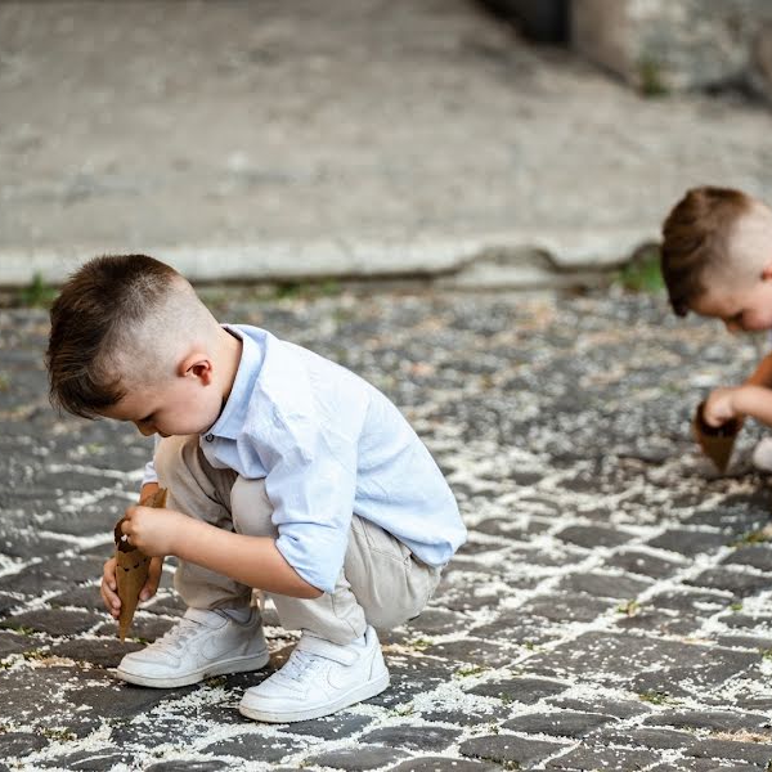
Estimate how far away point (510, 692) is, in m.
5.785
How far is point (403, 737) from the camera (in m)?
5.367
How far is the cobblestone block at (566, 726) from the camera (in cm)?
547.3
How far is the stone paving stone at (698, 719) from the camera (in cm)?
553.5
